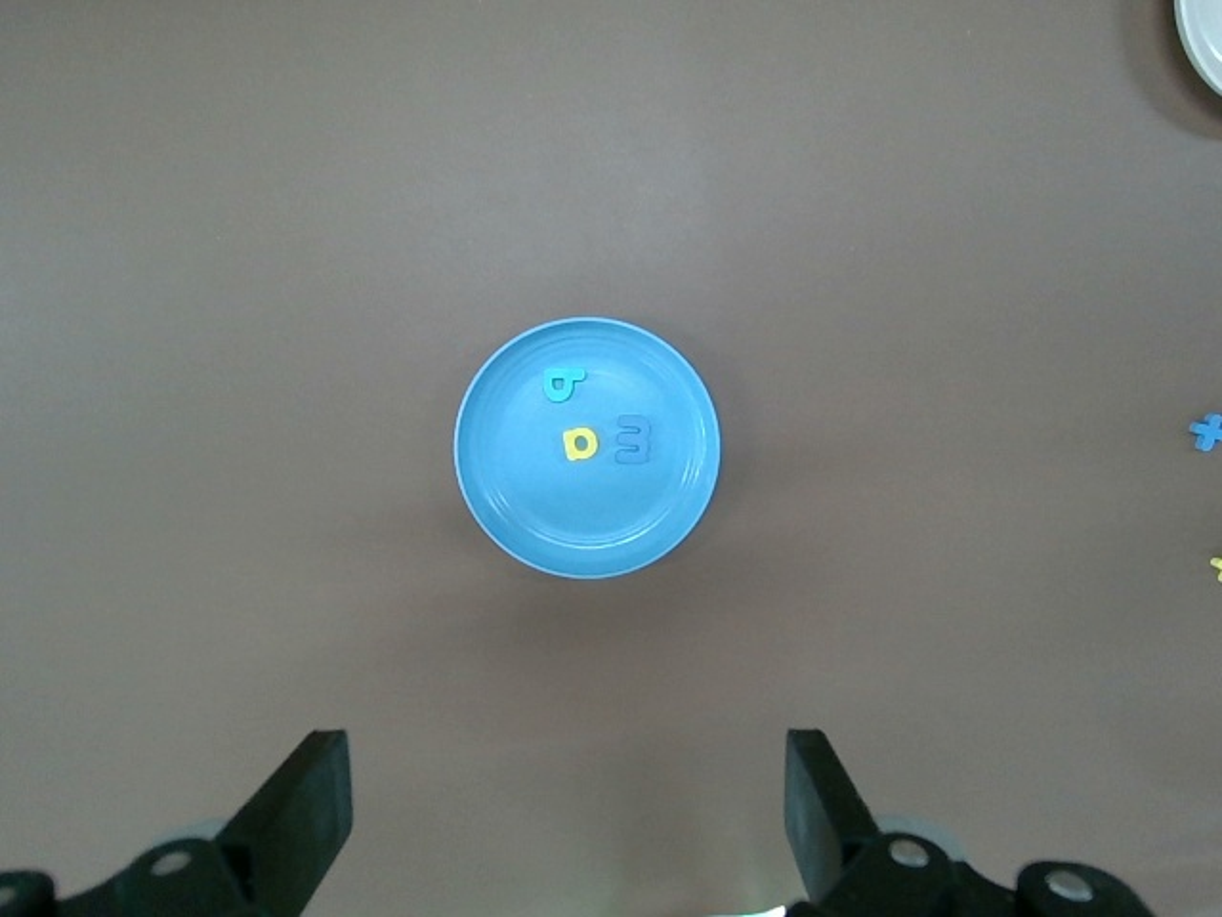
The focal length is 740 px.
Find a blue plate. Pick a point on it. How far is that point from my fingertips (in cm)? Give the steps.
Where the fingertips would meet: at (570, 746), depth ≈ 16.4 cm
Blue plate: at (573, 526), depth ≈ 57.6 cm
Ahead = object depth - fingertip depth = 57.6 - 16.4 = 41.2 cm
Right of the fingertips ≈ -2.3 cm
Down from the fingertips ≈ -1.6 cm
Straight-line distance = √(ahead² + right² + down²) = √(41.2² + (-2.3)² + (-1.6)²) = 41.3 cm
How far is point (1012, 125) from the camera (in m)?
0.537
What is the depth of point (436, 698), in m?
0.609
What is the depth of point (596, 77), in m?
0.523
